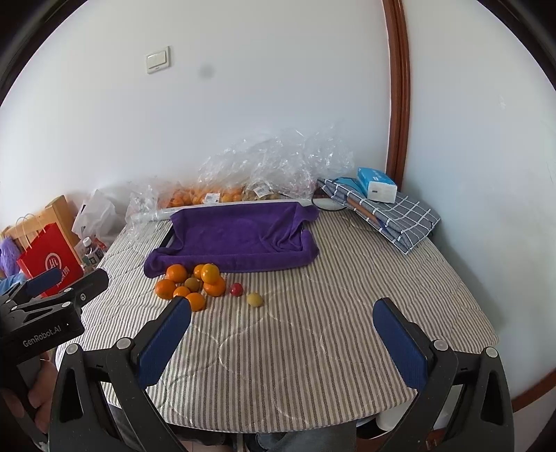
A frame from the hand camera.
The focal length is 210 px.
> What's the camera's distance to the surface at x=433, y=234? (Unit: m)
About 0.557 metres
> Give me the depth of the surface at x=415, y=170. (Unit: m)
About 0.611 metres
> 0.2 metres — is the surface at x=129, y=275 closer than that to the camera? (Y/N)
N
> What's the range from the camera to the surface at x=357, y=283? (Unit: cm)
About 38.0 centimetres
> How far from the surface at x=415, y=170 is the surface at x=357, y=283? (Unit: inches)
About 19.9 inches
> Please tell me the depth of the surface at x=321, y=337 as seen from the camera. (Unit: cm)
About 29.5 centimetres
